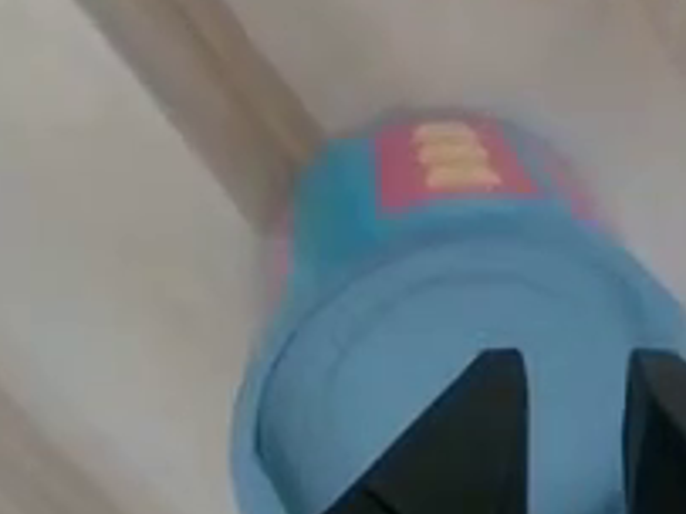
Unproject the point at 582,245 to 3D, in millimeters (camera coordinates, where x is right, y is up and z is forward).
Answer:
(31, 2, 139)

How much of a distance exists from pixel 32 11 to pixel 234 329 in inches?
2.46

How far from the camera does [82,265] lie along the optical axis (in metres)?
0.193

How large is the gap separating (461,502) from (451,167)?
8.8cm

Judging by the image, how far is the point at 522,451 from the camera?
0.084 m

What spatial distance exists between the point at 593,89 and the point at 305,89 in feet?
0.159

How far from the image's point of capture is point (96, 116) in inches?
7.24

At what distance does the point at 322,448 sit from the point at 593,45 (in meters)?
0.082

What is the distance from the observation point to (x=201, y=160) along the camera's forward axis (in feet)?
0.613

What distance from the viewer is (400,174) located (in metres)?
0.158

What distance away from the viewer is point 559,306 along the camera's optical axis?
5.65 inches

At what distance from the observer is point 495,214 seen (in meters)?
0.138

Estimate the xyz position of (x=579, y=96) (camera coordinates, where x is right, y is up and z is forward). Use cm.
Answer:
(4.1, 2.7, 18.4)

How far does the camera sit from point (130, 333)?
19.8cm
